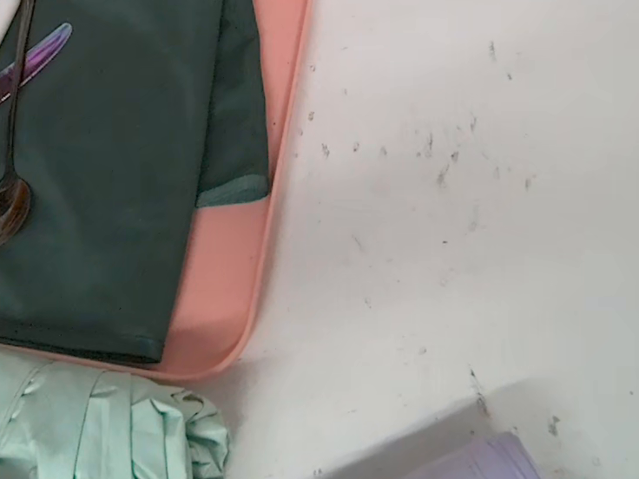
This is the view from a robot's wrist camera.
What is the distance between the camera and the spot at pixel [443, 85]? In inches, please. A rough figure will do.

It's 14in away.

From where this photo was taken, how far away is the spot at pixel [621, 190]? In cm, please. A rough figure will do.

33cm.

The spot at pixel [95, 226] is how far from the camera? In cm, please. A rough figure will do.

Looks like 32cm.

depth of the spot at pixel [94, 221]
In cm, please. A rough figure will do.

It's about 32cm away.

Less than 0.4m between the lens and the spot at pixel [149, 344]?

yep

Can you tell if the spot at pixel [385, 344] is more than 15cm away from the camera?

yep

